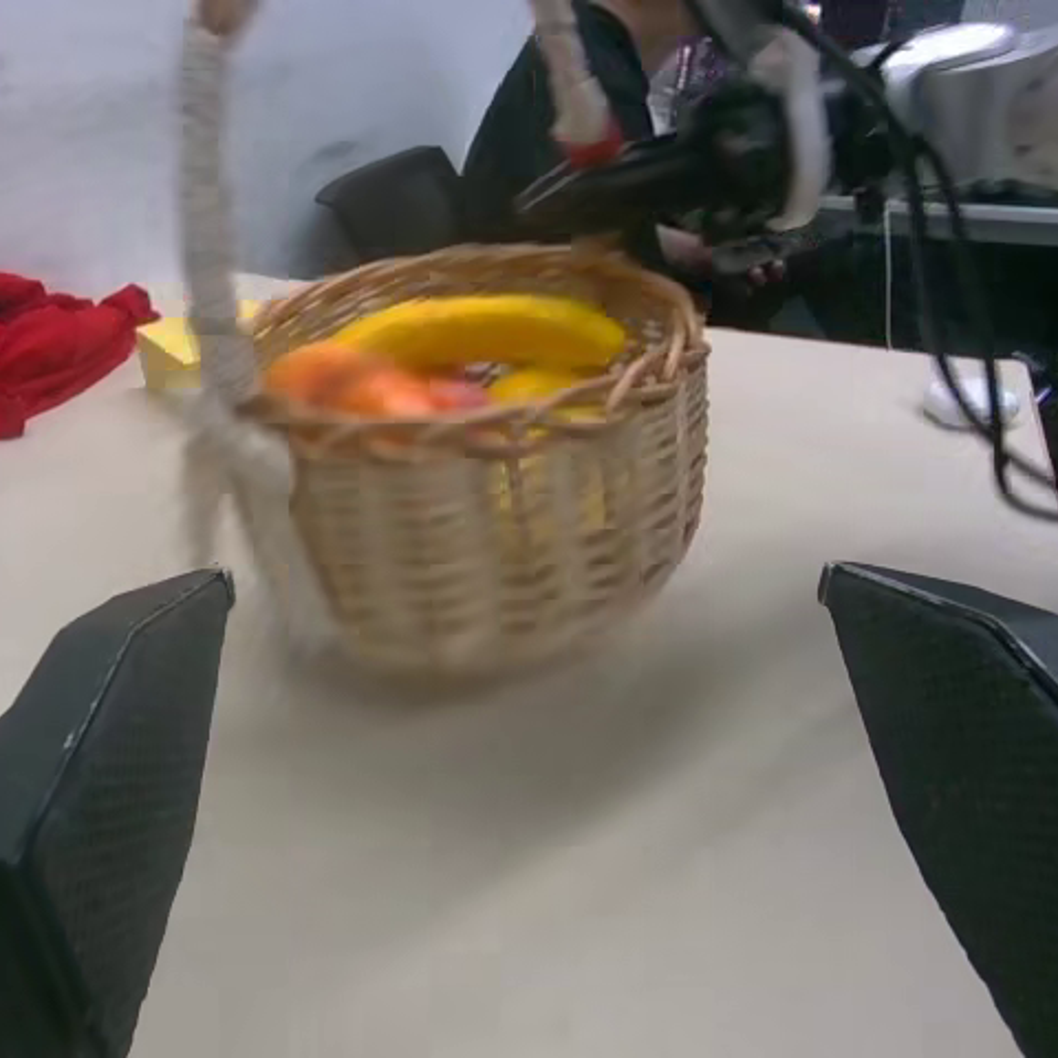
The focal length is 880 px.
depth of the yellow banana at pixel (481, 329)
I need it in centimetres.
roughly 35.4 centimetres

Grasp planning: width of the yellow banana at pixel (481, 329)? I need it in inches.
roughly 1.1 inches

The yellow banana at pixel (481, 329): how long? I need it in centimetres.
roughly 11.4 centimetres

